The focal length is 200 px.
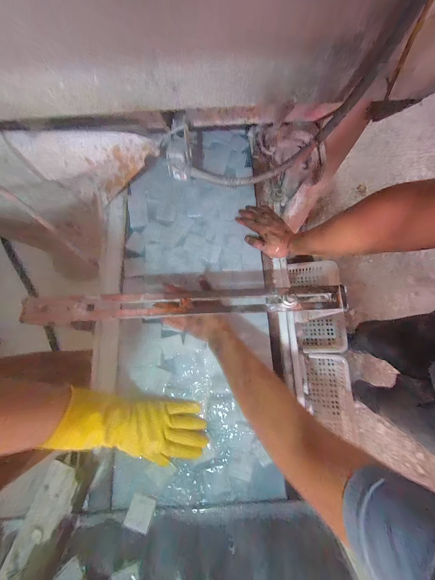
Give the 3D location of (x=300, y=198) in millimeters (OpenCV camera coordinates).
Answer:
(334, -360, 795)

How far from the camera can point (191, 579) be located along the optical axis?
13.86 inches

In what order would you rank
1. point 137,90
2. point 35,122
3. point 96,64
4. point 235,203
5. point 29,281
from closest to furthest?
point 96,64 < point 137,90 < point 35,122 < point 235,203 < point 29,281

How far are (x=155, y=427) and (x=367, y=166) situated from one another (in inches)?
76.41

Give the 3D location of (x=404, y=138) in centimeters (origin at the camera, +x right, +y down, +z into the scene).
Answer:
(139.4, -111.8, 146.6)

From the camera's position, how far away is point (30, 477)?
446 mm

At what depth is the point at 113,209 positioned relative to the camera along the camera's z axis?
0.556 meters

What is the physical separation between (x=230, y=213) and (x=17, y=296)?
1.268 metres

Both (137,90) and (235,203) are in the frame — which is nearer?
(137,90)

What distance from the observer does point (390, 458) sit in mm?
863

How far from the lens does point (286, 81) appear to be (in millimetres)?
330

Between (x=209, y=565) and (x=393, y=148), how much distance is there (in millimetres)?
2364

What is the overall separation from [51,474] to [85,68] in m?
0.709

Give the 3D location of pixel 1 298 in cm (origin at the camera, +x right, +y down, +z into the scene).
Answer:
(-110.7, 5.0, 105.4)

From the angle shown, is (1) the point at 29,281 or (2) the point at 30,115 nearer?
(2) the point at 30,115

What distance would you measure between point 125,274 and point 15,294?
3.416ft

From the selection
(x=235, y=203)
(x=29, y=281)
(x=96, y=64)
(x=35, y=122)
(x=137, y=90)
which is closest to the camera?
(x=96, y=64)

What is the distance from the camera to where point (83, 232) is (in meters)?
0.760

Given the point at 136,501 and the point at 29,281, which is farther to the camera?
the point at 29,281

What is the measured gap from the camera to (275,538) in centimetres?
37.6

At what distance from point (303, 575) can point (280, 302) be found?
0.506 metres

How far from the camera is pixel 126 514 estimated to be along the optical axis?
1.267 ft

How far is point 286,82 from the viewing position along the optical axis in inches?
13.13
